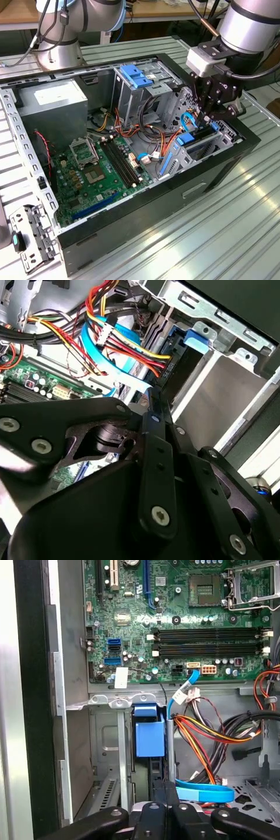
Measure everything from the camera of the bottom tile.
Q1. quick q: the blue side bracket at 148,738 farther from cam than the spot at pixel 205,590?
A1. no

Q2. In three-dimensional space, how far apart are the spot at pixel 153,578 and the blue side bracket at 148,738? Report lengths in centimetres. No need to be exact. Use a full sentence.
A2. In the real scene, the spot at pixel 153,578 and the blue side bracket at 148,738 are separated by 23 cm, point to point.

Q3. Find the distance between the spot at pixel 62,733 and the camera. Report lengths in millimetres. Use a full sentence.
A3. The depth of the spot at pixel 62,733 is 165 mm.

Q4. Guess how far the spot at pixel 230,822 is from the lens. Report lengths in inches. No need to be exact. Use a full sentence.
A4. From where the picture was taken, the spot at pixel 230,822 is about 4 in away.

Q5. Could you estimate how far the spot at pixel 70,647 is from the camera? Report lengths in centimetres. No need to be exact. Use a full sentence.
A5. The distance between the lens and the spot at pixel 70,647 is 26 cm.

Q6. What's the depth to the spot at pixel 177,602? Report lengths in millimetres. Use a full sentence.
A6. From the viewpoint of this photo, the spot at pixel 177,602 is 300 mm away.

